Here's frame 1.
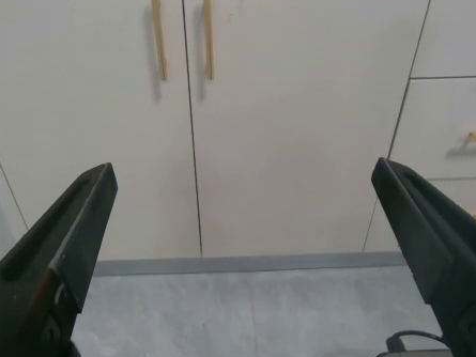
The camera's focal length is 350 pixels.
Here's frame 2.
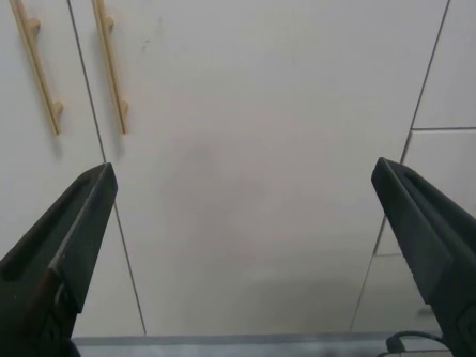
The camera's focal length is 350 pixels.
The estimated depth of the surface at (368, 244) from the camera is 54 centimetres.
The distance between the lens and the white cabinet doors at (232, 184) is 45 centimetres.
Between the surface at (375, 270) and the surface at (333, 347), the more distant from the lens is the surface at (333, 347).
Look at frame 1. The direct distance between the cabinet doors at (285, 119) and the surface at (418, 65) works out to 24 centimetres.
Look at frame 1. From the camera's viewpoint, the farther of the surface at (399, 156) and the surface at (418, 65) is the surface at (399, 156).
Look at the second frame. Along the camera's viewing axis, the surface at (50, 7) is 32 centimetres out.
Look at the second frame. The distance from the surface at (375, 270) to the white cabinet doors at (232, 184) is 30 centimetres.
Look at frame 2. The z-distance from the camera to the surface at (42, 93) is 36 centimetres.
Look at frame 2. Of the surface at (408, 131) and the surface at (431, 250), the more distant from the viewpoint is the surface at (408, 131).
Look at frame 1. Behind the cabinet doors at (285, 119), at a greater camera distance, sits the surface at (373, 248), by 22 centimetres.
